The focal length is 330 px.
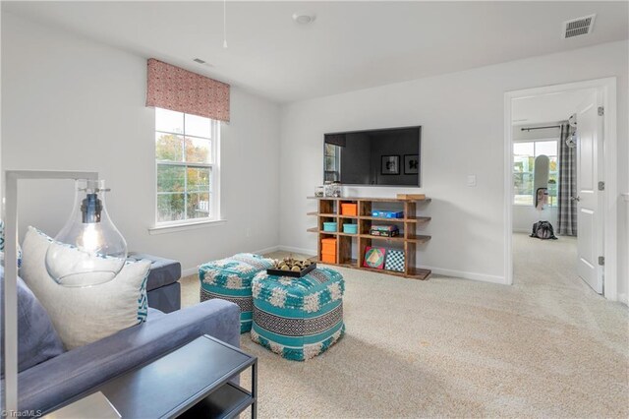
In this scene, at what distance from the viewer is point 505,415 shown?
4.99ft

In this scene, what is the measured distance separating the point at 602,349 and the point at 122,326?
8.99 ft

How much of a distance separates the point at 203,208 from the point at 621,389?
3.96m

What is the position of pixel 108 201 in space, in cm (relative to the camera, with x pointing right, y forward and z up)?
(-195, 311, 8)

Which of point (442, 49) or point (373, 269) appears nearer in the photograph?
point (442, 49)

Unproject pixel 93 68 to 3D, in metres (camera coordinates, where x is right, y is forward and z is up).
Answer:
(-1.99, 2.97, 1.27)

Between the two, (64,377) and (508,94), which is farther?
(508,94)

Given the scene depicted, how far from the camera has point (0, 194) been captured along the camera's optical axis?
7.34 feet

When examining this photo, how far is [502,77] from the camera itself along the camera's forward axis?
3.50 m

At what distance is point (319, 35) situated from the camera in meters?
2.80

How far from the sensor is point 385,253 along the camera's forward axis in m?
4.03

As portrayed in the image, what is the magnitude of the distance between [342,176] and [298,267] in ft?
8.36

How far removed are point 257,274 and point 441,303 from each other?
1.74 meters

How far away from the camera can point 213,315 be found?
130 centimetres

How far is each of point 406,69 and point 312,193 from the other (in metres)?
2.14

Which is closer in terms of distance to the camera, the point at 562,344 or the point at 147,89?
the point at 562,344

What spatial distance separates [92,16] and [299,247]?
3.63 meters

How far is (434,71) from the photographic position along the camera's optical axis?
372cm

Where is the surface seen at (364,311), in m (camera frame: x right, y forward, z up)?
(0.42, 2.77, -0.86)

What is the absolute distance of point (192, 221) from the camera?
3.93 m

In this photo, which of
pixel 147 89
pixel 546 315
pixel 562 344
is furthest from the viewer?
pixel 147 89

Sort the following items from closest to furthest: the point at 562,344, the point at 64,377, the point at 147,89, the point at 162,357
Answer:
1. the point at 64,377
2. the point at 162,357
3. the point at 562,344
4. the point at 147,89

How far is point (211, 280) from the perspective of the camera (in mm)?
2385
